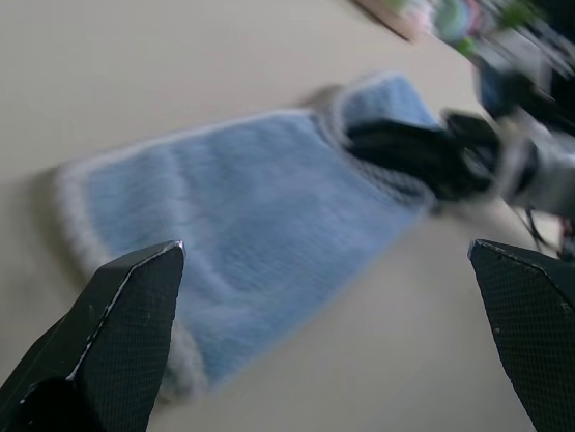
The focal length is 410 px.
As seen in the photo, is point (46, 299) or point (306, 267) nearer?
point (46, 299)

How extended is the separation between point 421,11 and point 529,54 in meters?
0.38

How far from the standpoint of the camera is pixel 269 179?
223mm

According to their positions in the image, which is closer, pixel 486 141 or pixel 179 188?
pixel 179 188

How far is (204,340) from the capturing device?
144 millimetres

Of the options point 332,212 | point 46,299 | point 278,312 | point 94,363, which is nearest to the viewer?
point 94,363

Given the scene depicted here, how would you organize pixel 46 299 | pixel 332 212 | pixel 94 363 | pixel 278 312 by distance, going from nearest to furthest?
pixel 94 363 < pixel 46 299 < pixel 278 312 < pixel 332 212

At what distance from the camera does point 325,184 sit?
0.25m

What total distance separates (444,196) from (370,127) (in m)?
0.07

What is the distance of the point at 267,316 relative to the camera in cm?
16.7

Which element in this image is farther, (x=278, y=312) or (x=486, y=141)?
(x=486, y=141)

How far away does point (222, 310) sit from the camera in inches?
6.14

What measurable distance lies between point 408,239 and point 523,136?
0.11 m

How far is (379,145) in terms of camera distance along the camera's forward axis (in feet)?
0.94

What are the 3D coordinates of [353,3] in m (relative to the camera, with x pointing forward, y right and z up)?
(0.620, 0.101, 0.324)

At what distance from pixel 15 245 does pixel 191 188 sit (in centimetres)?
7.4

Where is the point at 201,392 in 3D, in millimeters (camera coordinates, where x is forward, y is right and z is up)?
(135, -29, -59)

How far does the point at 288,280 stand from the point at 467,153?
17.0 centimetres

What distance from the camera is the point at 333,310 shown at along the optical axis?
0.20 meters

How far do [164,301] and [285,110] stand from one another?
0.22 m

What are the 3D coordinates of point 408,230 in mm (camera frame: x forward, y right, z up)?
(280, 83, -10)

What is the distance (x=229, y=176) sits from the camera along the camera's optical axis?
0.21 metres

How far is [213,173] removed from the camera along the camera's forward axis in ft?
0.67
